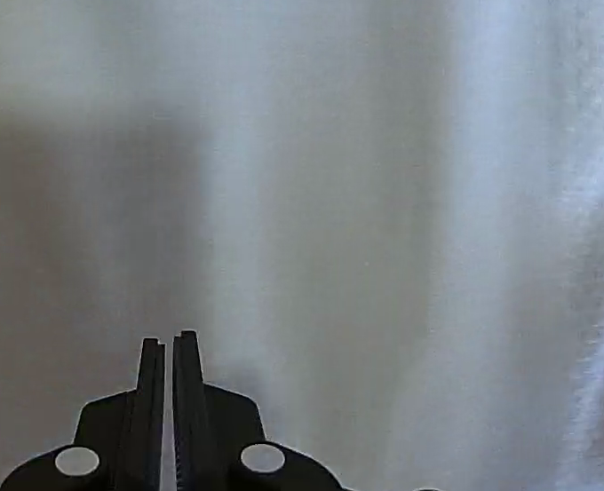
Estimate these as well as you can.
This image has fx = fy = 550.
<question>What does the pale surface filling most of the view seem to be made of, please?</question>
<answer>It seems to be made of fabric.</answer>
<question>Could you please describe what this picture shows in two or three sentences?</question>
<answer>A pale, greyish-white surface that looks like softly folded cloth fills nearly the whole view, with lighter and darker bands running down it. At the bottom left, the black jaws of a gripper point upwards, with a narrow gap between them. The pale surface looks blurry, and a soft shadow falls across its left side.</answer>
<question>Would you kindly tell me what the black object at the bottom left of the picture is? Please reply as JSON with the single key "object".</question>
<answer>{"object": "gripper"}</answer>
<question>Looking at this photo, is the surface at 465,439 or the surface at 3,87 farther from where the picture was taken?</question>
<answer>the surface at 465,439</answer>
